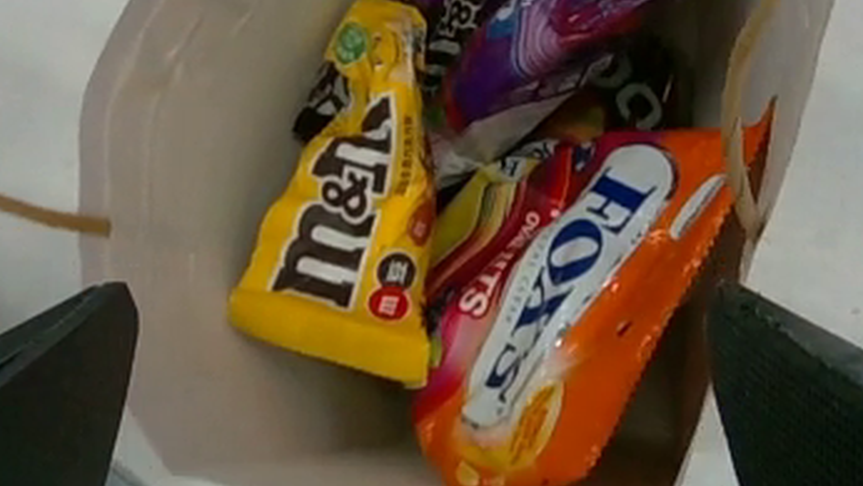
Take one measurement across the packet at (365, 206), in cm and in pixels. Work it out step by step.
Actual size ≈ 11.2 cm
Opposite edges: (322, 356), (421, 16)
Apparent size = √((421 − 322)² + (356 − 16)²) = 354 px
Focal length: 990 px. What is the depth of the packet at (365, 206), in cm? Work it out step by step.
Distance from the camera = focal length × actual size ÷ apparent size = 990 × 11.2 ÷ 354 = 31.3 cm
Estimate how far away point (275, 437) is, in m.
0.289
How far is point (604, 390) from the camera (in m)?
0.245
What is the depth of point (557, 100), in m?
0.330
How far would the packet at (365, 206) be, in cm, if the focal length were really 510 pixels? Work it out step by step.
Distance from the camera = focal length × actual size ÷ apparent size = 510 × 11.2 ÷ 354 = 16.1 cm
